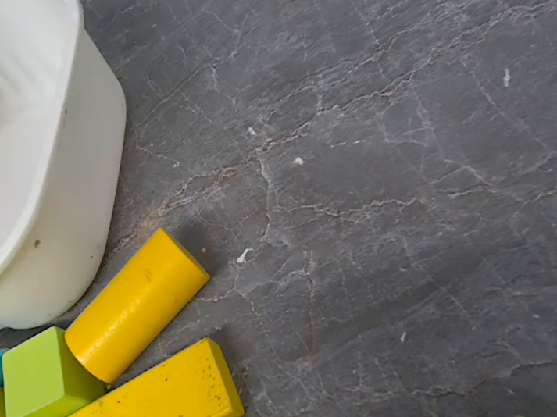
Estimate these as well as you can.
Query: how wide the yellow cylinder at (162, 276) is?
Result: 1.1 inches
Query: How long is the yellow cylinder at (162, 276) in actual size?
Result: 2.4 inches
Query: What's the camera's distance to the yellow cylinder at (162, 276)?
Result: 8.5 inches
